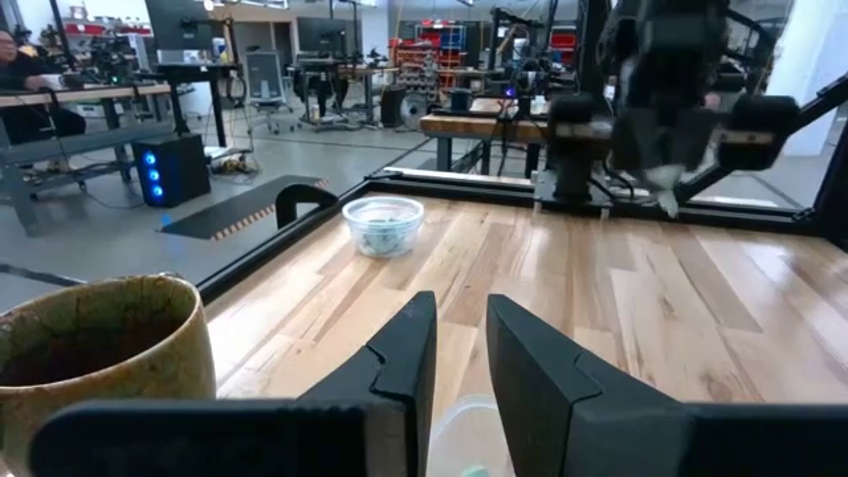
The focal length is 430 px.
[INFO] the brown mug lateral side vs the fingertips: Left
[INFO] the brown mug approach-axis distance ahead of gripper: 120 millimeters
[INFO] Hand cam up/down from the gripper axis for the brown mug: Down
